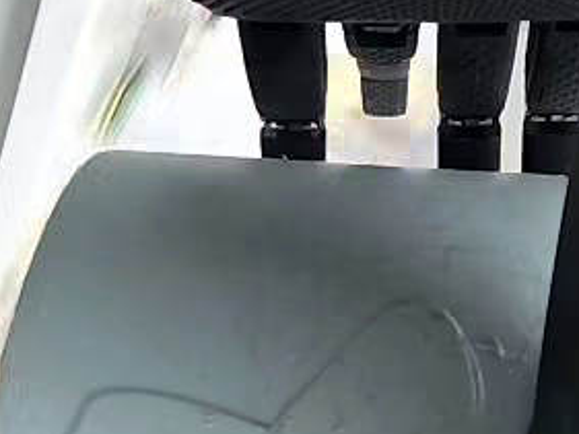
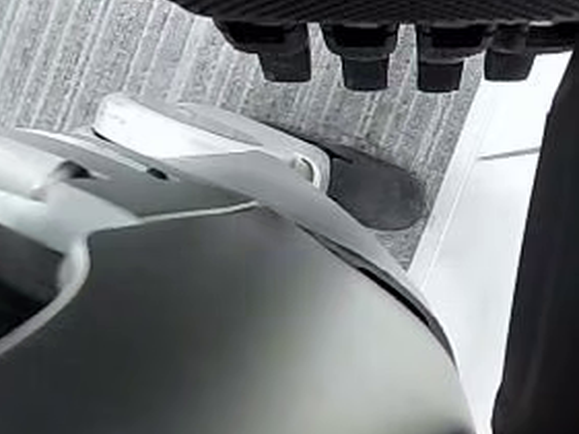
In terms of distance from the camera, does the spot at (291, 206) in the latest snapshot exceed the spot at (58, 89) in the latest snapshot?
No.
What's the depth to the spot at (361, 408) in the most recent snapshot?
3.1 in.
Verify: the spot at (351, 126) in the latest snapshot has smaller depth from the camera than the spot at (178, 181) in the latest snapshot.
No.
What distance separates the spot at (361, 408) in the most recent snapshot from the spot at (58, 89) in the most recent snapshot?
24.0 in.
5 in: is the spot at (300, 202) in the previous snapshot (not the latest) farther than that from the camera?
No.
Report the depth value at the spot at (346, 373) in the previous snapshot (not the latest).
2.9 in.
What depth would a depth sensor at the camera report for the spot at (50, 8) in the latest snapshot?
24.4 in.
